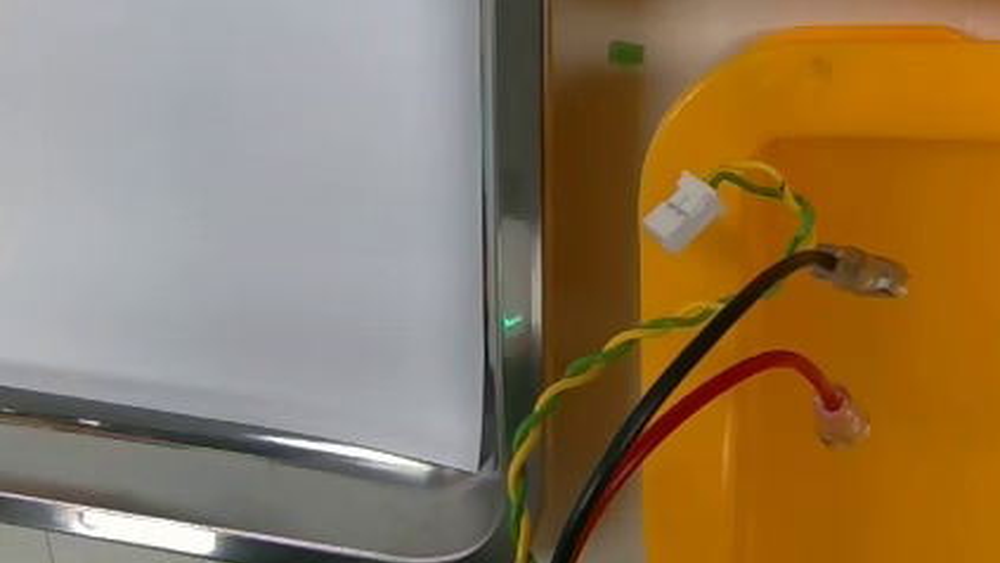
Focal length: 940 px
the white plug at (691, 209)/the metal tray closer to camera ... the white plug
dist the white plug at (691, 209) to the metal tray at (294, 502) ... 6 inches
